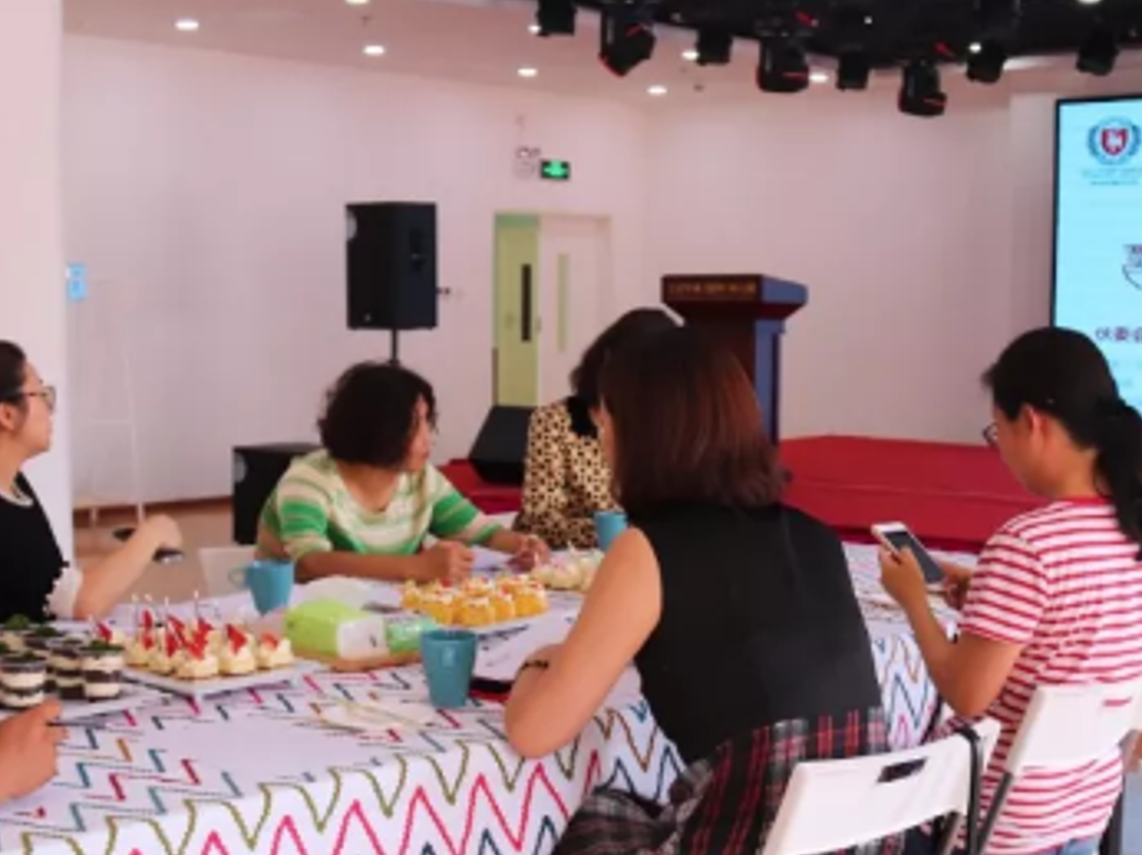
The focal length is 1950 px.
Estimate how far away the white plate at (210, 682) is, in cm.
290.4
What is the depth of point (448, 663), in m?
2.826
